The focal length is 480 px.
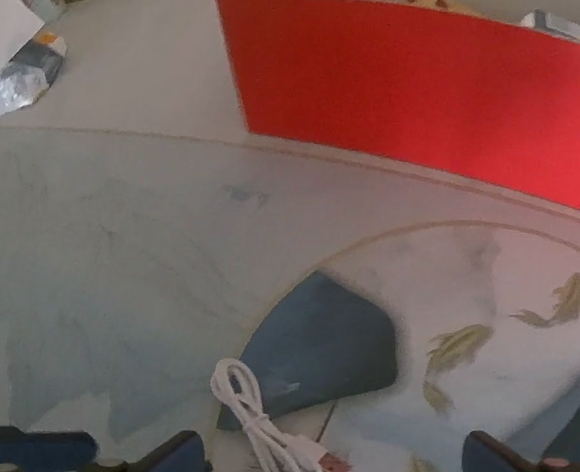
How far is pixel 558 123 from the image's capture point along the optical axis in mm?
217

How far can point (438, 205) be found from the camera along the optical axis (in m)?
0.268

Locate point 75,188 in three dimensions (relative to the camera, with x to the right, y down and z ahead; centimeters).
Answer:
(-15.7, -4.0, 33.2)

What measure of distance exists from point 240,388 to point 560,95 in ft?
0.686

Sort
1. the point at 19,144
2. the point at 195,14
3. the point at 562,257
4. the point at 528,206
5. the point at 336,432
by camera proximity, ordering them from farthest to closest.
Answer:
the point at 195,14 → the point at 19,144 → the point at 528,206 → the point at 562,257 → the point at 336,432

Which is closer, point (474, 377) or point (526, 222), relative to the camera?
point (474, 377)

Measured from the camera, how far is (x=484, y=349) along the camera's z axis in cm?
20.7

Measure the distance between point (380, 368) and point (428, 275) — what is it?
58mm

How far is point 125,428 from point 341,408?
0.338 ft

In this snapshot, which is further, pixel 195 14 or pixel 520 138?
pixel 195 14

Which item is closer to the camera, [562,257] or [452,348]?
[452,348]

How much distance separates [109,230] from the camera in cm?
29.6

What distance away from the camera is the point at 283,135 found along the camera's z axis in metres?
0.323

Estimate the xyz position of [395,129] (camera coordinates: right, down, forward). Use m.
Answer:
(0.061, -0.064, 0.277)

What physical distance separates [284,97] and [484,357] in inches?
7.55

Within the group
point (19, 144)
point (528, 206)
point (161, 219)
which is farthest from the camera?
point (19, 144)

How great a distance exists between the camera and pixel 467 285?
0.759 ft

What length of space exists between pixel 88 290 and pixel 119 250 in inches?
1.23

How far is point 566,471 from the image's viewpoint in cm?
7.2

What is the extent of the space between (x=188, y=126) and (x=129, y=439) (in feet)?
0.760

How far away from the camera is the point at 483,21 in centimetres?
19.6

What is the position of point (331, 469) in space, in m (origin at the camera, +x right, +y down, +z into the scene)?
(0.016, 0.092, 0.175)

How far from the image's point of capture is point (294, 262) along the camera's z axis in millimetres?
256
